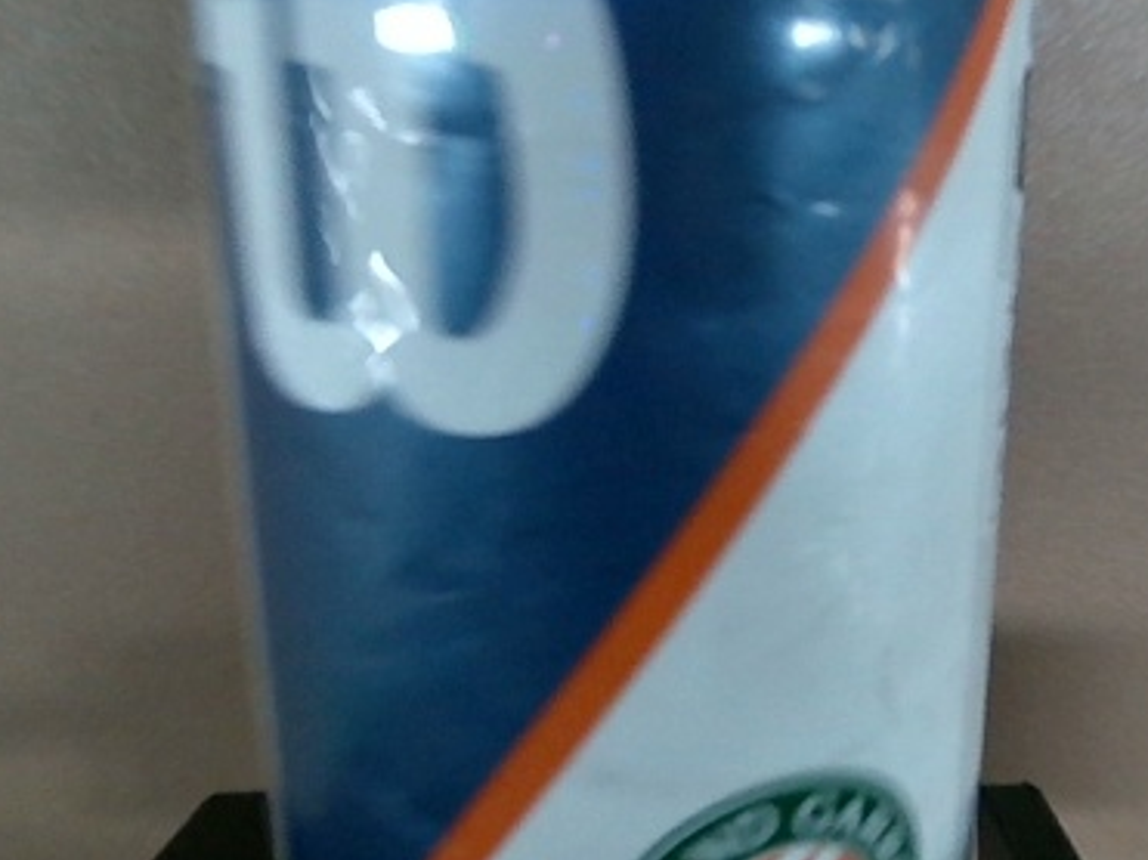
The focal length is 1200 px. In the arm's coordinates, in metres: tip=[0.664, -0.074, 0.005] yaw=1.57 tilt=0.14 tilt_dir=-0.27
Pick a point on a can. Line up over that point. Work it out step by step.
Can: pixel (638, 400)
Going straight down, the gripper lands at: (633, 772)
Offset right in the picture ≈ 0.009 m
Offset up in the picture ≈ 0.074 m
Picture right, in the arm's axes = (cos(yaw), sin(yaw)) = (cos(1.57), sin(1.57)) = (0.001, 1.000)
Picture up, in the arm's axes = (-sin(yaw), cos(yaw)) = (-1.000, 0.001)
Move = offset right × picture right + offset up × picture up = 0.009 × (0.001, 1.000) + 0.074 × (-1.000, 0.001) = (-0.074, 0.009) m
Goal = tip + move = (0.664, -0.074) + (-0.074, 0.009) = (0.590, -0.065) m
Distance to move = √((-0.074)² + 0.009²) = 0.075 m
Lined up already (within 0.02 m)? 0.075 ≥ 0.02, so no
